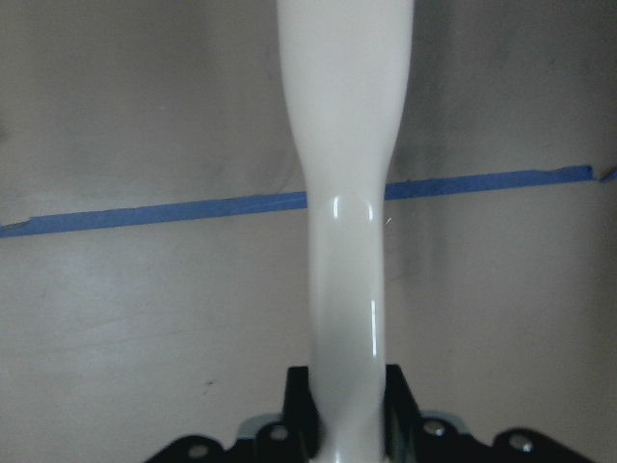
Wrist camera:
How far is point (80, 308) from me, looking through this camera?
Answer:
Depth: 256 mm.
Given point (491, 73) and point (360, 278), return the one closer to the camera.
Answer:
Point (360, 278) is nearer.
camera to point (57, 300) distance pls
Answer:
I'd estimate 253 mm.
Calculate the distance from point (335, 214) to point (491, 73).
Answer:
It's about 176 mm.
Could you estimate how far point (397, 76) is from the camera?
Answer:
134 mm or so.
